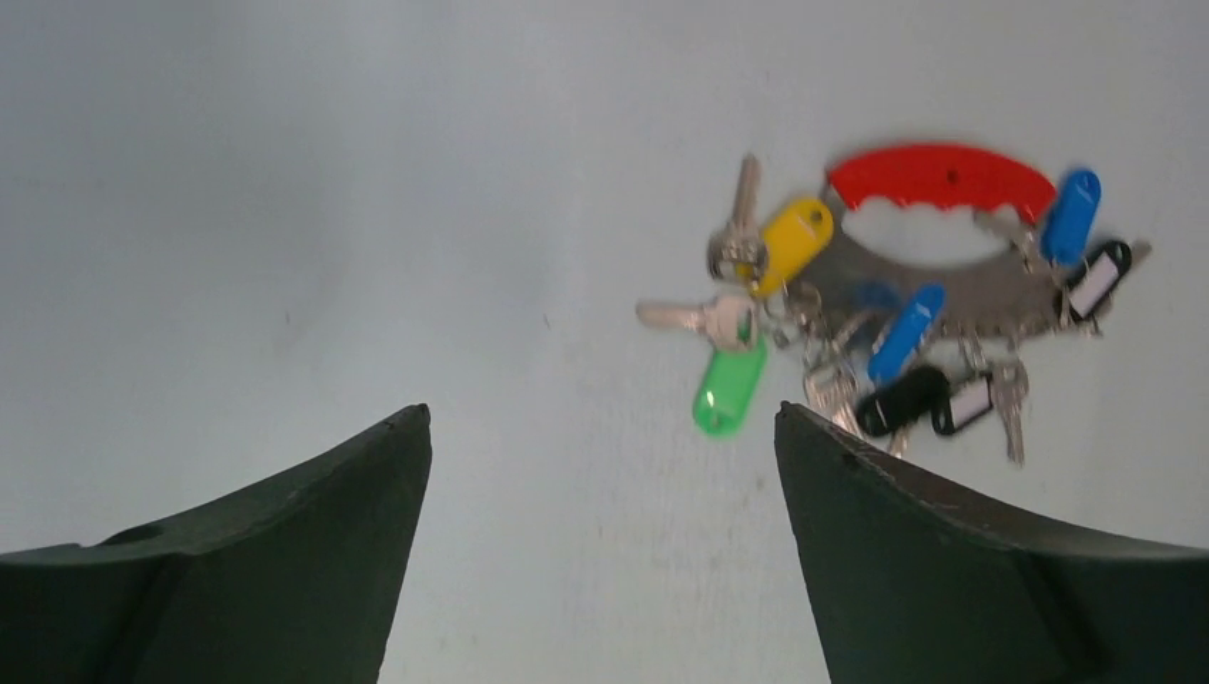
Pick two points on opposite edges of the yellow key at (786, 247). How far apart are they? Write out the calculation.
Physical span ≈ 2.3 cm
Endpoints: (766, 226), (804, 265)
Apparent span = √((804 - 766)² + (265 - 226)²) = 54 px
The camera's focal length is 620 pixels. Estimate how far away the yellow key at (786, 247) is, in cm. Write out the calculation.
Distance = focal length × physical span / apparent span = 620 × 2.3 / 54 = 26.4 cm
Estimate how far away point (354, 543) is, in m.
0.10
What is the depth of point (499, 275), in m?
0.24
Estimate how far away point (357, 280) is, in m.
0.23
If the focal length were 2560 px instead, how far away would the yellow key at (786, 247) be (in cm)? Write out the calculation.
Distance = focal length × physical span / apparent span = 2560 × 2.3 / 54 = 109.0 cm
